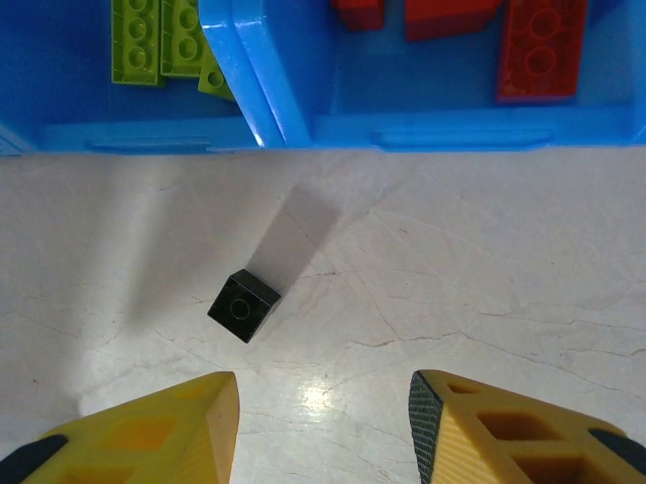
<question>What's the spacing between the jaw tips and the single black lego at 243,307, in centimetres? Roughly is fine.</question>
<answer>Close to 16 cm.</answer>
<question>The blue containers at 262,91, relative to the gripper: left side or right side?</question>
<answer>Looks like left.</answer>
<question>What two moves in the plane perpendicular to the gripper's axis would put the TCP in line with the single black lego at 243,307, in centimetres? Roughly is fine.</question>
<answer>It's 5 cm left and 7 cm down in the gripper's frame.</answer>
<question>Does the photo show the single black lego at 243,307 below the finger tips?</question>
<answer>No.</answer>
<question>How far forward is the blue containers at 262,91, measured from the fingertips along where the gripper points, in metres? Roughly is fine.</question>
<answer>0.09 m from the fingertips.</answer>
